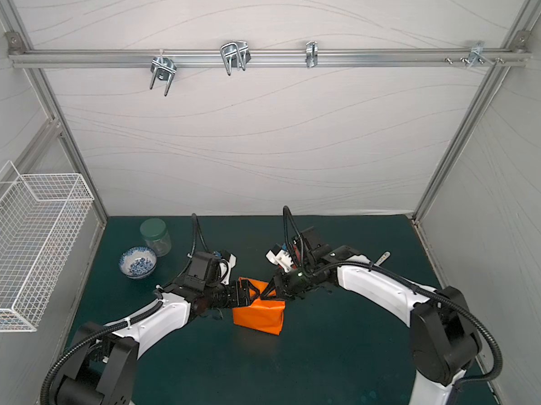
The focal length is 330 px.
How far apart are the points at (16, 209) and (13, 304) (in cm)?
32.3
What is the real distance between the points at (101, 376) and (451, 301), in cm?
52.6
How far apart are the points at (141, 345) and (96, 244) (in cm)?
84.8
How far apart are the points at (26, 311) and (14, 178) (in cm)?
36.5
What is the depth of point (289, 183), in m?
1.161
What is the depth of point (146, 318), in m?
0.548
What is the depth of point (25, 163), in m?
0.810
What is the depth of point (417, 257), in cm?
114.1
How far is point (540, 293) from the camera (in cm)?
76.4
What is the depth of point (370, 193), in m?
1.217
